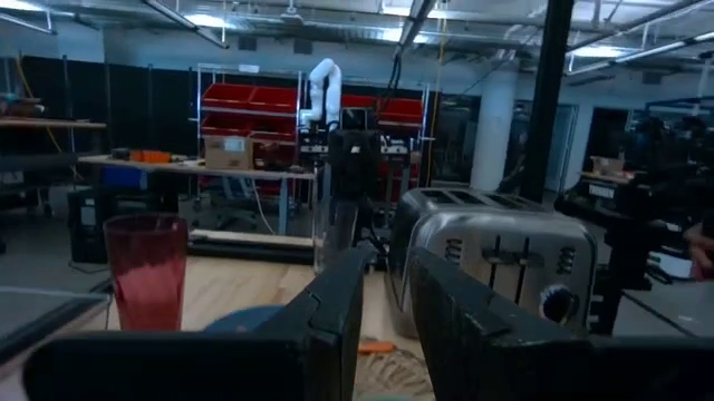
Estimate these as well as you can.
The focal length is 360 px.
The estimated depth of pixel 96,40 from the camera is four hundred sixty-three centimetres.
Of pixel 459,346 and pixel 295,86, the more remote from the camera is pixel 295,86.
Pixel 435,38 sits five hundred twenty-one centimetres from the camera.
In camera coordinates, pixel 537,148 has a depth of seventy-one centimetres.
